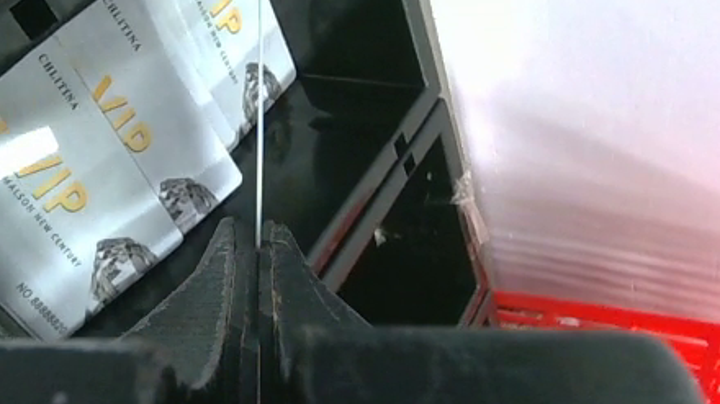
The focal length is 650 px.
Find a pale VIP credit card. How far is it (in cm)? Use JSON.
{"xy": [113, 46], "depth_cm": 17.9}
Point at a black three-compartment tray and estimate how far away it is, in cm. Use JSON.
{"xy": [360, 151], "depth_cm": 22.1}
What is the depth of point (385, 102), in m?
0.236
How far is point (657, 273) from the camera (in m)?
0.489
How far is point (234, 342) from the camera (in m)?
0.086
